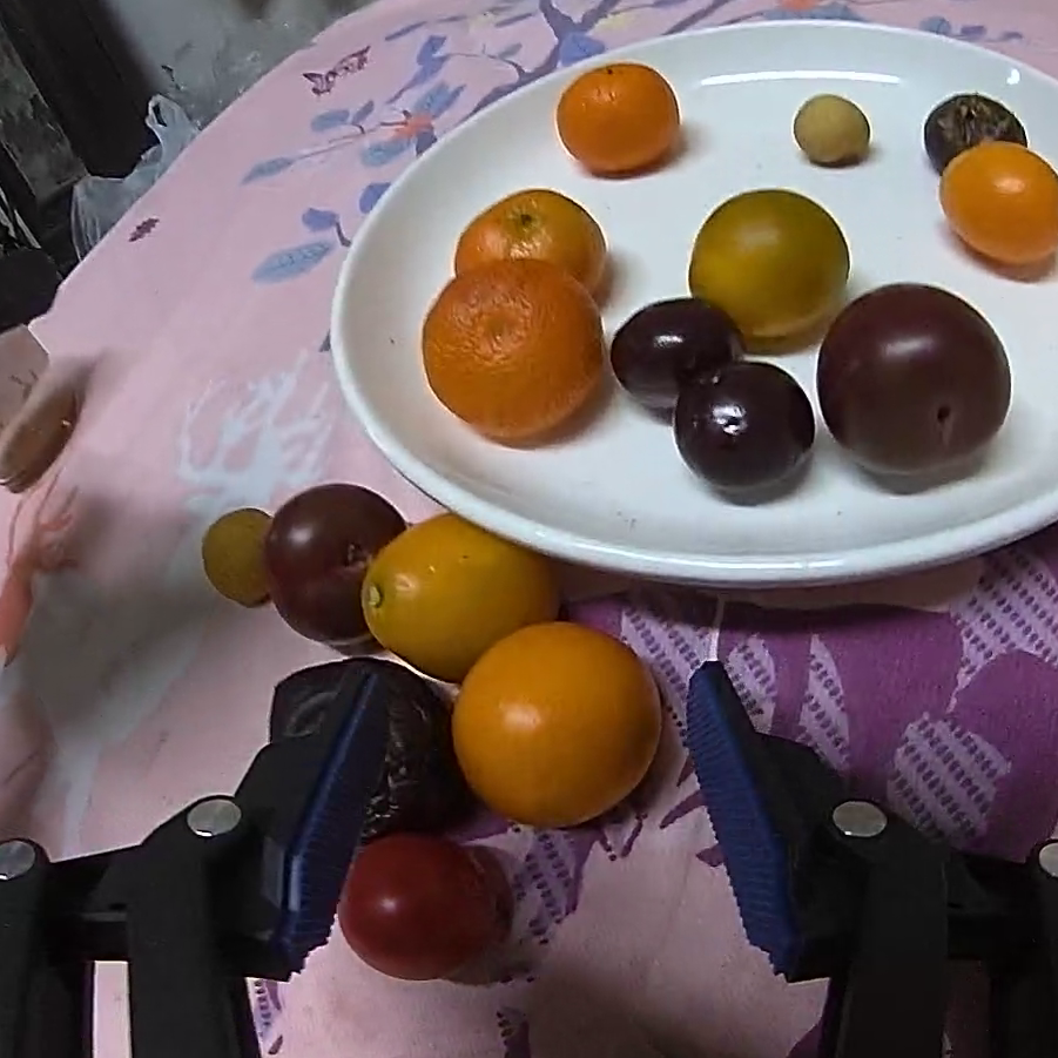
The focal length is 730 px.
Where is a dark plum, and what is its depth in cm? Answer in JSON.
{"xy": [331, 561], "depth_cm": 15.7}
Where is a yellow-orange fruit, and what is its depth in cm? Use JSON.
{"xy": [457, 597], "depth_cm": 13.9}
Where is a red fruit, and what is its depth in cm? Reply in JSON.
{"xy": [419, 904], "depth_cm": 11.1}
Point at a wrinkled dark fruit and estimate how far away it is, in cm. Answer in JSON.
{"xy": [413, 755], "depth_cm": 13.4}
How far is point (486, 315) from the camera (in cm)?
16.5
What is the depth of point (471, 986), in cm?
12.0
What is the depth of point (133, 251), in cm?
41.2
